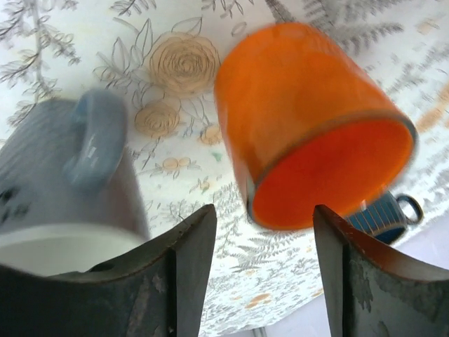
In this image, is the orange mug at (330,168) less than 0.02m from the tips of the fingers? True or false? false
